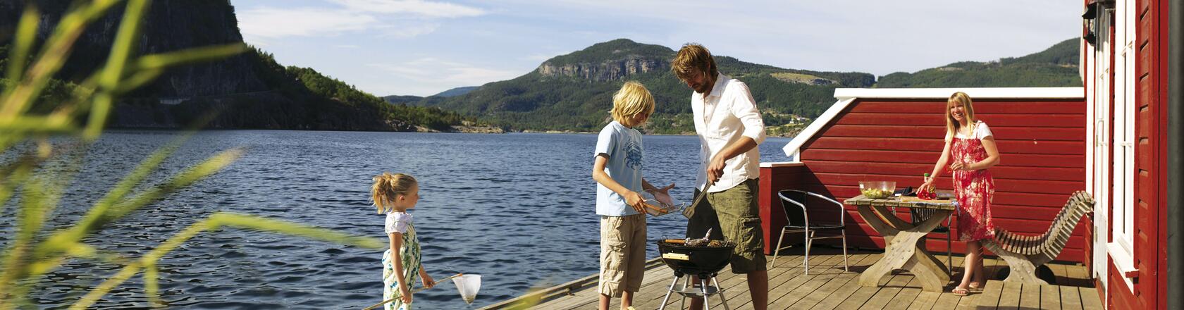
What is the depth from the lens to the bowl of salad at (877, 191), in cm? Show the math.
Opposite edges: (859, 188), (895, 188)
Real size across the view ≈ 22.4 cm
Size in the image = 895 − 859 = 36 px
Focal length ≈ 890 px
Distance from the camera = focal length × real size ÷ size in the image = 890 × 22.4 ÷ 36 = 553.8 cm
